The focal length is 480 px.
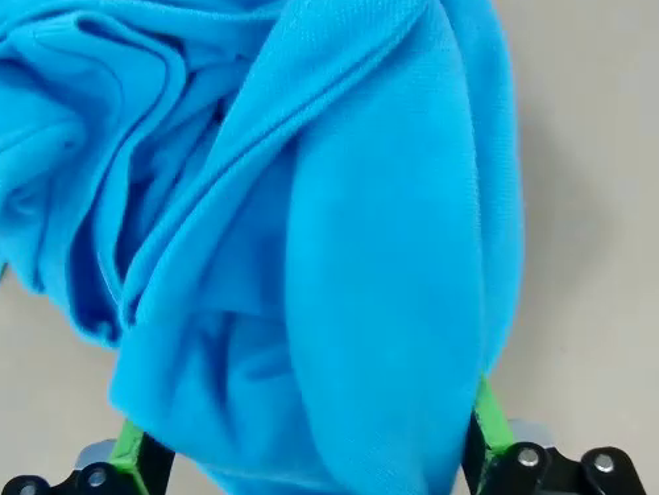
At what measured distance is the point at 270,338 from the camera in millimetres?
116

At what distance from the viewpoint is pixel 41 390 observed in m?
0.219

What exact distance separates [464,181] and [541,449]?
0.203ft

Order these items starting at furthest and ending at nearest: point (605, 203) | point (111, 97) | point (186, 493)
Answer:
point (186, 493)
point (605, 203)
point (111, 97)

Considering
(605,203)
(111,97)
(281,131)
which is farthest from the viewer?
(605,203)

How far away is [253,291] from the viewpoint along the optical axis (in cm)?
11.3

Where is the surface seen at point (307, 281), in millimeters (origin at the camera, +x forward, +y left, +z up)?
(102, 5, -7)

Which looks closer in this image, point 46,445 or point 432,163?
point 432,163

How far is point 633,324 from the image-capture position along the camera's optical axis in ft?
0.533

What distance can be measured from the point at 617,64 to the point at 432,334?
12.3 centimetres

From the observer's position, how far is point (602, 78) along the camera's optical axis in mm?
144

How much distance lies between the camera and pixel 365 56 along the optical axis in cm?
9.1

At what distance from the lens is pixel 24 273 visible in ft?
0.511

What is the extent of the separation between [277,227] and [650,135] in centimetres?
14.0

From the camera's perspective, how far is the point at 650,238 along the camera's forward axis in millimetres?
154

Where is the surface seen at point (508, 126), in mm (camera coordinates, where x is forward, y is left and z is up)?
(112, -45, 31)

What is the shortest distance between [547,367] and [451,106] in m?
0.125

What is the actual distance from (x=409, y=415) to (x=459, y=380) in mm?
14

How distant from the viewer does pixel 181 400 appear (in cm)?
10.8

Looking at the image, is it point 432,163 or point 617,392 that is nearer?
point 432,163

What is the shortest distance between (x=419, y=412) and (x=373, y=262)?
0.037 m

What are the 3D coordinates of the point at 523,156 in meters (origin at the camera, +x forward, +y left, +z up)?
(0.156, -0.068, 0.032)

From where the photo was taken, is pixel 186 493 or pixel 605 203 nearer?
pixel 605 203
